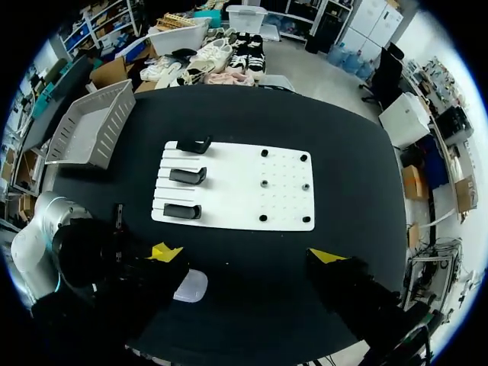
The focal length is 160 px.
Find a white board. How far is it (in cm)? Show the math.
Pixel: (231, 196)
Opposite edges: (232, 228), (238, 144)
Apparent size = √((238 - 232)² + (228 - 144)²) = 84 px
Actual size ≈ 15.6 cm
Distance from the camera = focal length × actual size / apparent size = 160 × 15.6 / 84 = 29.7 cm
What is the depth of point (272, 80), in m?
1.342
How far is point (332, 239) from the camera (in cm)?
28.0
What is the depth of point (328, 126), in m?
0.351
